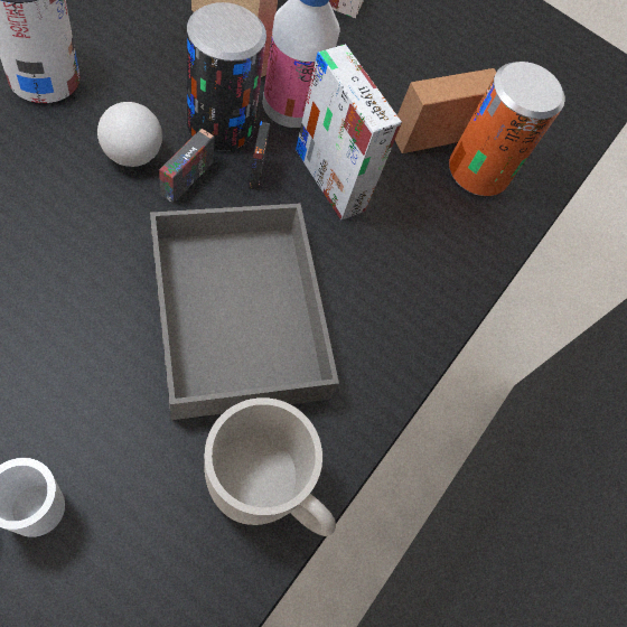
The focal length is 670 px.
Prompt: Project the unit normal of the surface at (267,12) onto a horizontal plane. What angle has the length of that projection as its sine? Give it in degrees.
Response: 90°

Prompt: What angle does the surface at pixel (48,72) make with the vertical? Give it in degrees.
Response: 0°

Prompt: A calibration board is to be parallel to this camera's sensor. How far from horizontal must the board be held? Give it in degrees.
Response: 28°

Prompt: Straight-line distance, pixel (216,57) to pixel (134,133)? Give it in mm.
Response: 100 millimeters

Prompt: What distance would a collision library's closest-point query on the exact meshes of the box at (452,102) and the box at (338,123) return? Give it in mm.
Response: 73 millimeters

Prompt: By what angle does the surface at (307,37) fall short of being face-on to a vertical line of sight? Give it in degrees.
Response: 60°

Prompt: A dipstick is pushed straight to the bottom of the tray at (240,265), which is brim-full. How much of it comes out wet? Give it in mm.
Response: 36 millimeters

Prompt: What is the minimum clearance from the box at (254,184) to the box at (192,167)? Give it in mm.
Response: 39 millimeters

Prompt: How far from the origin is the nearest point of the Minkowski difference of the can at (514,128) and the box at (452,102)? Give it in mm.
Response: 8 millimeters

